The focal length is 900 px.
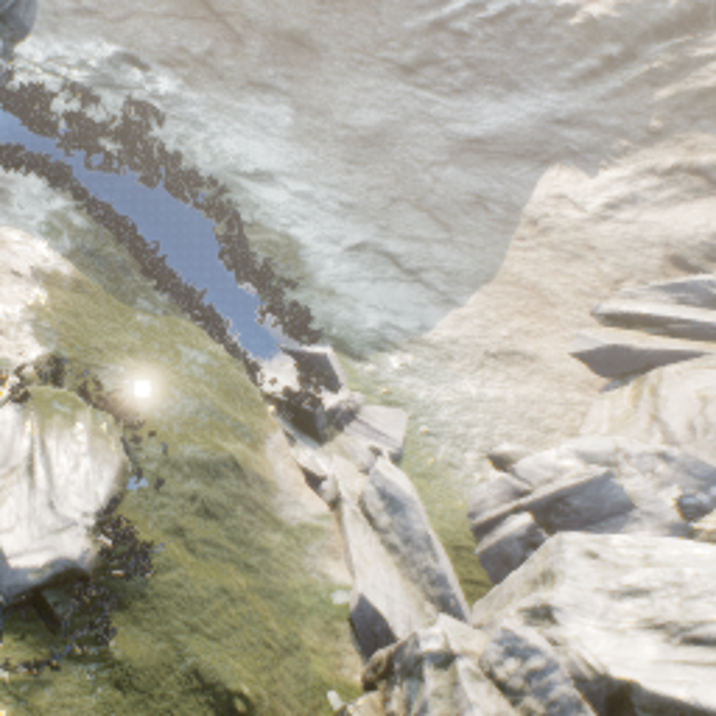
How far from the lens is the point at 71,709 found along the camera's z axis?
1013 cm

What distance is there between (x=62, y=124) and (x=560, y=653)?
18.1 metres

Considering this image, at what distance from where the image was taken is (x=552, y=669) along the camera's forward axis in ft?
41.9

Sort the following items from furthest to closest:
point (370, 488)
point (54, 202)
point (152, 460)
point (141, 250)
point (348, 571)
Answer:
point (141, 250) → point (54, 202) → point (370, 488) → point (348, 571) → point (152, 460)

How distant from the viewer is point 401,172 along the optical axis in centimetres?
2968

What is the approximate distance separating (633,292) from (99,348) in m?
17.9

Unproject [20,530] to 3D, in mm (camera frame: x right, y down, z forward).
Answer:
(-4296, 2168, 10914)

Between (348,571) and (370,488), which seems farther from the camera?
(370,488)

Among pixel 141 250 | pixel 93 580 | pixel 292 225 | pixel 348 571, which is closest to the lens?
pixel 93 580

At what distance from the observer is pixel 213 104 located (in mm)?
28017

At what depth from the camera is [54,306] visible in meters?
15.8

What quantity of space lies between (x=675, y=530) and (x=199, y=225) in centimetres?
1286

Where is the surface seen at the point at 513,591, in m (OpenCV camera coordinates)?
(2.44, 3.92, 16.59)

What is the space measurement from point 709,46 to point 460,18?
10.0 m

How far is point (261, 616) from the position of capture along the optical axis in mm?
13351

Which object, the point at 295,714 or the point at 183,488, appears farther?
the point at 183,488

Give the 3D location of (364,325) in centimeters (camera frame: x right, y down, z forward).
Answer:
(-2, -89, 2317)

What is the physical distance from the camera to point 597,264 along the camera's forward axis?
95.6 feet

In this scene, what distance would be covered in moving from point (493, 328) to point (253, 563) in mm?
13004

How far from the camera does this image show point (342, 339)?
73.0 feet

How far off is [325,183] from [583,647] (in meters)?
17.3

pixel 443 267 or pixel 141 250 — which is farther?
pixel 443 267

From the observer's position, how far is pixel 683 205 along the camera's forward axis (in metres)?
32.4
